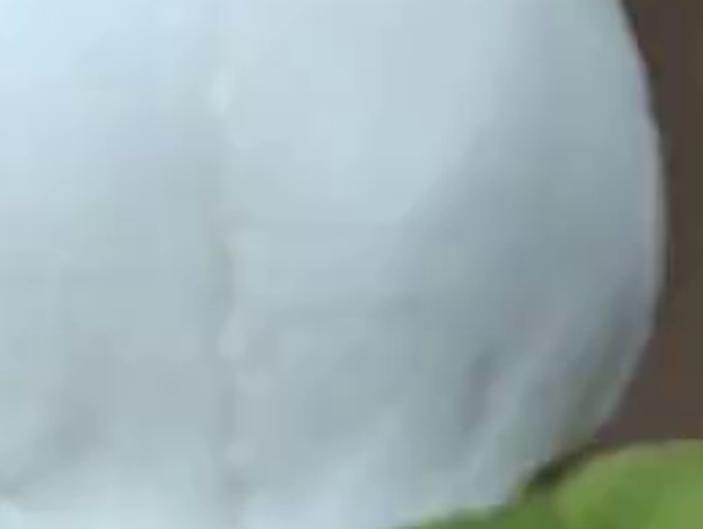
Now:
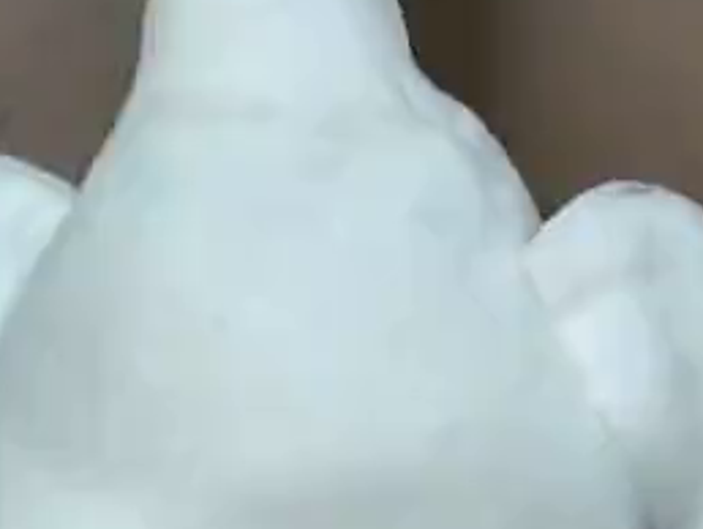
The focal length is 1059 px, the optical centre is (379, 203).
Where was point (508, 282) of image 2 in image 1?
out of view
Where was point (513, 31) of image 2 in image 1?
out of view
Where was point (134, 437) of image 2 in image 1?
out of view
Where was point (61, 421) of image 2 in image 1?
out of view
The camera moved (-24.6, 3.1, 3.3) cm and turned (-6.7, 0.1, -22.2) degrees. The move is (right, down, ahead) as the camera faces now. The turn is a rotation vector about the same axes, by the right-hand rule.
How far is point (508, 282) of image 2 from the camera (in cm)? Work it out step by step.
Match in image 1: out of view, so can't triangulate
Estimated depth ≈ 13.7 cm
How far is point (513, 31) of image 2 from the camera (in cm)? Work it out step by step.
Match in image 1: out of view, so can't triangulate
Estimated depth ≈ 20.4 cm
